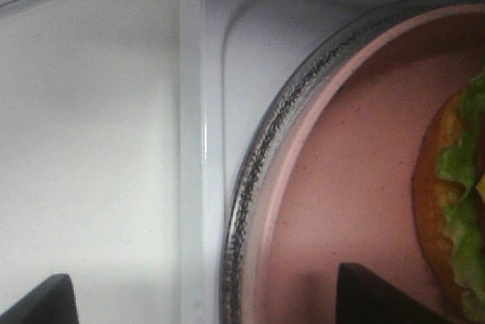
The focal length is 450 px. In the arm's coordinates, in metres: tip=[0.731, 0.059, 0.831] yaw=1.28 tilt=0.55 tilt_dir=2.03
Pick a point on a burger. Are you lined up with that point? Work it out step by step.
Burger: pixel (448, 177)
Where the gripper would land: (122, 256)
Gap right in the image ≈ 0.079 m
Gap up in the image ≈ 0.033 m
Image right, in the arm's axes = (cos(yaw), sin(yaw)) = (cos(1.28), sin(1.28)) = (0.287, 0.958)
Image up, in the arm's axes = (-sin(yaw), cos(yaw)) = (-0.958, 0.287)
Move = gap right * image right + gap up * image up = 0.079 * (0.287, 0.958) + 0.033 * (-0.958, 0.287) = (-0.009, 0.085) m
New position = tip + move = (0.731, 0.059) + (-0.009, 0.085) = (0.722, 0.144) m
Length of the move = sqrt((-0.009)^2 + 0.085^2) = 0.085 m
Lined up (within 0.02 m)? 0.085 >= 0.02, so no
